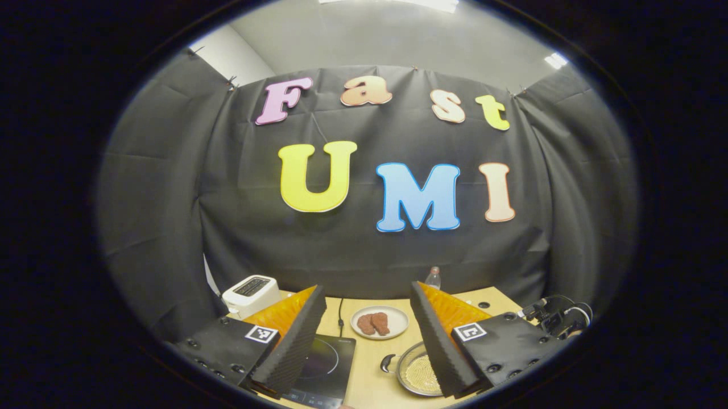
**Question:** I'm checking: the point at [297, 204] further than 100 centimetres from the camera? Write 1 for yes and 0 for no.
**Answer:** 0

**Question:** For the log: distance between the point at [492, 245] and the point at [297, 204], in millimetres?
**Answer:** 937 millimetres

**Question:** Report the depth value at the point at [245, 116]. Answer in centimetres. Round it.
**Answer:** 75 centimetres

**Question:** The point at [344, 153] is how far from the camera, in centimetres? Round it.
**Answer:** 72 centimetres

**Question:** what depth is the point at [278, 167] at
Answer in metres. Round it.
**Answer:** 0.74 metres

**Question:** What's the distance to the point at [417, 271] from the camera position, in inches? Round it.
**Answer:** 29 inches

